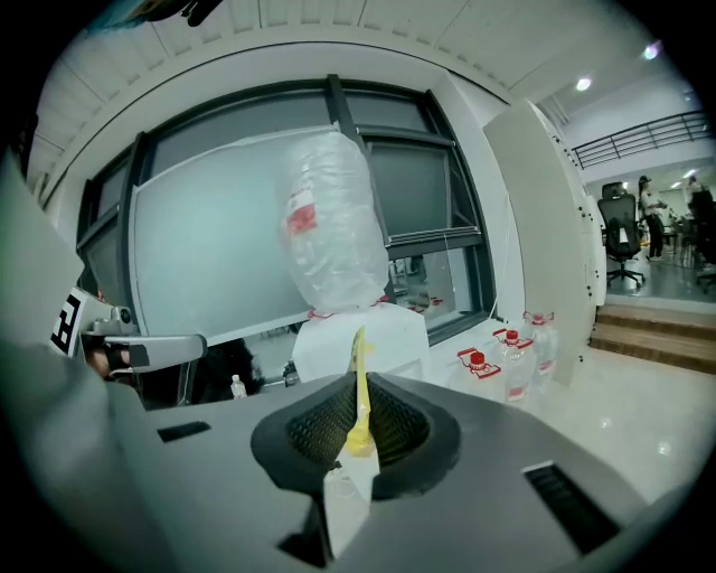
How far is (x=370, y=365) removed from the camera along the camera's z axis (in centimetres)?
35.7

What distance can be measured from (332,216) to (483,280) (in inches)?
62.71

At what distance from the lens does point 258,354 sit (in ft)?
3.46

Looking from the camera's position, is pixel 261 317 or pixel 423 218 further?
pixel 423 218

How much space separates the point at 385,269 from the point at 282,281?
0.77m

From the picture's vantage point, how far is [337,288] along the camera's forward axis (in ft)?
1.23

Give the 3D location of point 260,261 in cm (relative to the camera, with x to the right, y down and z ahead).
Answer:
(-59.4, -15.6, 92.0)

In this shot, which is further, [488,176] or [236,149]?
[488,176]

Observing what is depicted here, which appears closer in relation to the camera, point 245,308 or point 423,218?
point 245,308

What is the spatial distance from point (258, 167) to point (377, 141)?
0.86m

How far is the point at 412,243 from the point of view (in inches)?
41.77

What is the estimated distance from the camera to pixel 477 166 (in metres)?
1.10

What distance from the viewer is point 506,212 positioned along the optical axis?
39.65 inches

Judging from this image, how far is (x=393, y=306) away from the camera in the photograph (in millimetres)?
524

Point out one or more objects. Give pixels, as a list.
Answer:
- big clear water bottle [330,229]
- white water dispenser [394,337]
- thin yellow packet [358,382]

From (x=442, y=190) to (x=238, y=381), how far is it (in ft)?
6.76

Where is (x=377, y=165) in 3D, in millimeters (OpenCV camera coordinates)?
(137, -926, 1112)

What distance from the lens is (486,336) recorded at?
3.533 ft
